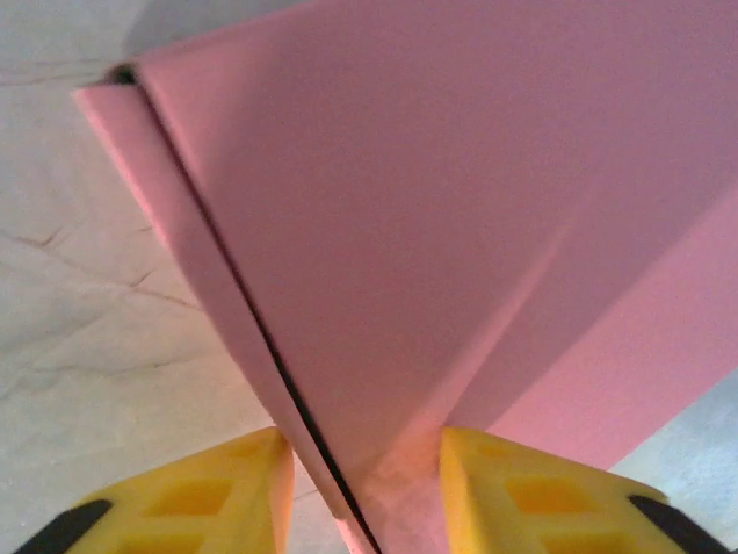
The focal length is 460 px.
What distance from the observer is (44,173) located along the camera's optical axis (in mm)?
67

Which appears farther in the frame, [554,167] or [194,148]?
[554,167]

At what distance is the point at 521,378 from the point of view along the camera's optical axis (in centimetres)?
10.6

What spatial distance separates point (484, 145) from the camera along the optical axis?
0.086m

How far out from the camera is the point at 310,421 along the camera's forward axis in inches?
3.34

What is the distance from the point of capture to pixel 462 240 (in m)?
0.090

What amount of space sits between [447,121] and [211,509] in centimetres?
7.4

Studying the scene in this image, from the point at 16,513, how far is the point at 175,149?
75 mm

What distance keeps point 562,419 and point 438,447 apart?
40mm

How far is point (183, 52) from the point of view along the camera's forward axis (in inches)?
2.44

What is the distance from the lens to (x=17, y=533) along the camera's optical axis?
84 millimetres

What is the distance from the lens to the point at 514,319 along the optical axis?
0.101 m

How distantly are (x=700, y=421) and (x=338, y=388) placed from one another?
22.4 centimetres

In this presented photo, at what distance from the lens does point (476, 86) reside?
81 mm

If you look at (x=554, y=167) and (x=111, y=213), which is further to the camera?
(x=554, y=167)

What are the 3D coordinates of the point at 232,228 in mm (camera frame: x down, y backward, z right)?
(-7, -70, -21)

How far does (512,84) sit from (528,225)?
28 mm

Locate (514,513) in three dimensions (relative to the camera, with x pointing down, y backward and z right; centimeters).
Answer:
(3.1, -6.0, 1.9)

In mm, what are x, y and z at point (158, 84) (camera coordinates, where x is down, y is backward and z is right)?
(-26, -61, -29)

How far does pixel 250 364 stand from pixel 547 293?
0.218 feet

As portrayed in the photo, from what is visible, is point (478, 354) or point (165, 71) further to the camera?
point (478, 354)
